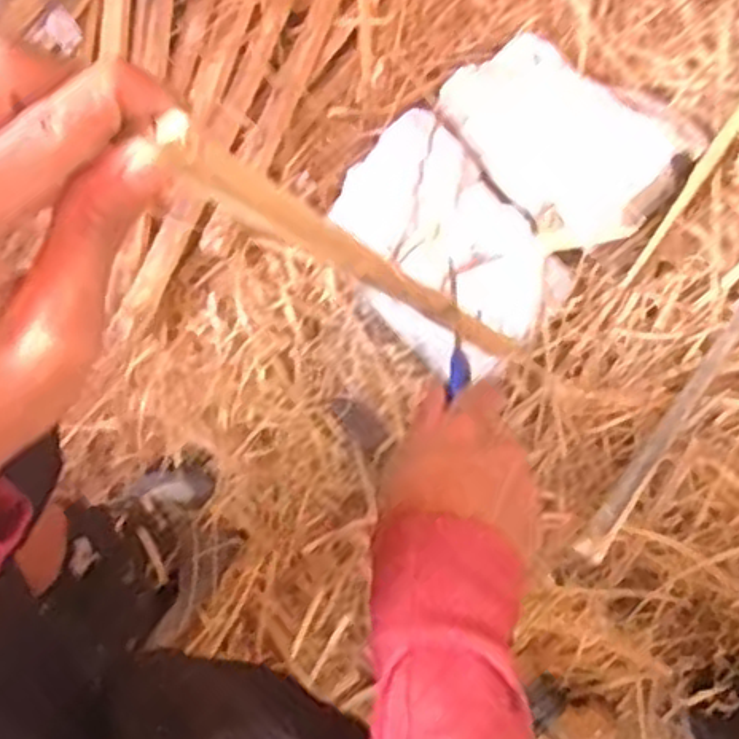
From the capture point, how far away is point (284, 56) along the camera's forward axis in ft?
2.834

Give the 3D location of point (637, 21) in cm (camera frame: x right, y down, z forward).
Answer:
(25.4, -32.9, 86.7)

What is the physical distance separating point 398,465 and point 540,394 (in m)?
0.298

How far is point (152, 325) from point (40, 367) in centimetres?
54.1

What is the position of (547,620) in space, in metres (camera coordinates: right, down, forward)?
(0.133, 0.187, 0.703)

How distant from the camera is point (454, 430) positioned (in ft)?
1.520

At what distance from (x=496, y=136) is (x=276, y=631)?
44.1 centimetres

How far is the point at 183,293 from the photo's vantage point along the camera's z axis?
0.785 metres

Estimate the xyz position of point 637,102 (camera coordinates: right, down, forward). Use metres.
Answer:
(0.238, -0.237, 0.816)

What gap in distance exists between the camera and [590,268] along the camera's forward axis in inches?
29.09

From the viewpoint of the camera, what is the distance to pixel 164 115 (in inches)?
9.70

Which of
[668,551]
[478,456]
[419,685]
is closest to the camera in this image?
[419,685]

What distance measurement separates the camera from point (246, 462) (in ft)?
2.354

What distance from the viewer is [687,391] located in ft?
2.328

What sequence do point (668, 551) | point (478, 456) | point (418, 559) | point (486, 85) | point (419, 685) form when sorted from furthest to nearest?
point (486, 85) → point (668, 551) → point (478, 456) → point (418, 559) → point (419, 685)

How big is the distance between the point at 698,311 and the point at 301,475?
34.0cm

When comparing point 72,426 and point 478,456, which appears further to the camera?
point 72,426

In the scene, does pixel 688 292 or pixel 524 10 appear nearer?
pixel 688 292

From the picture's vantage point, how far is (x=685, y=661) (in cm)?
69.9

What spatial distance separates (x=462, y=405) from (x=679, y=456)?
294 mm

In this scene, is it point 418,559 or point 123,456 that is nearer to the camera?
point 418,559

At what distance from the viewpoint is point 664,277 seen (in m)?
0.739
